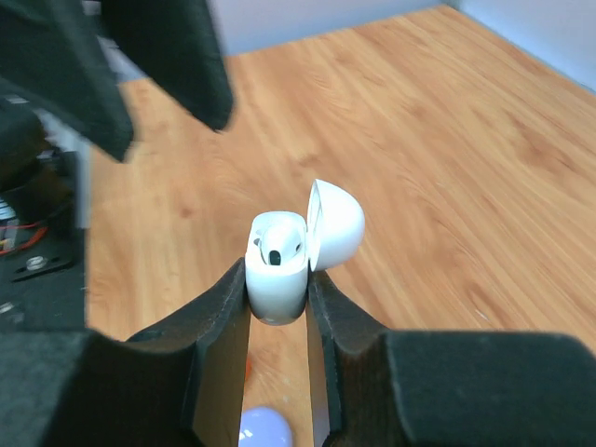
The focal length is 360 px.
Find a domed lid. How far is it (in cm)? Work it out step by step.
Location: (336, 214)
Opposite edges: (335, 186), (335, 265)
Apparent span = 265 - 186 = 79 px
Physical span ≈ 2.6 cm
Depth = focal length × physical span / apparent span = 360 × 2.6 / 79 = 11.8 cm
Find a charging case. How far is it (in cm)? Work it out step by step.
Location: (331, 232)
Opposite edges: (249, 299), (344, 190)
Apparent span = √((344 - 249)² + (299 - 190)²) = 145 px
Physical span ≈ 4.7 cm
Depth = focal length × physical span / apparent span = 360 × 4.7 / 145 = 11.7 cm
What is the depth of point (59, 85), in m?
0.097
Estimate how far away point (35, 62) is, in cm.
9.8
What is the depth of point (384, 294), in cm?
34.8
